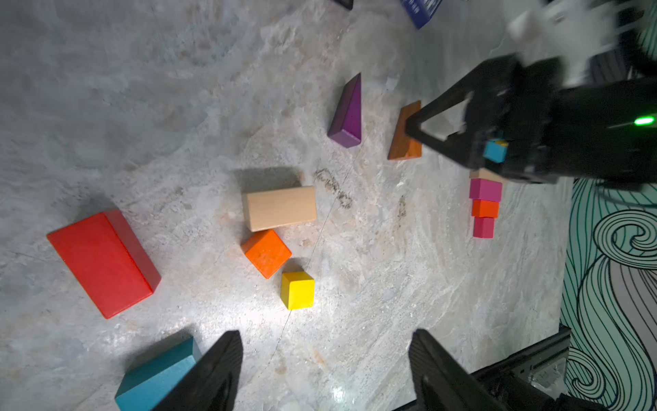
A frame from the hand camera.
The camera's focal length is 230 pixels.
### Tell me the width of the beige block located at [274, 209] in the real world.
~1.1 inches.

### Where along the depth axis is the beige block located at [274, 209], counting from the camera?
~7.4 inches.

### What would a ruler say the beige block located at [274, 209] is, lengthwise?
~2.4 inches.

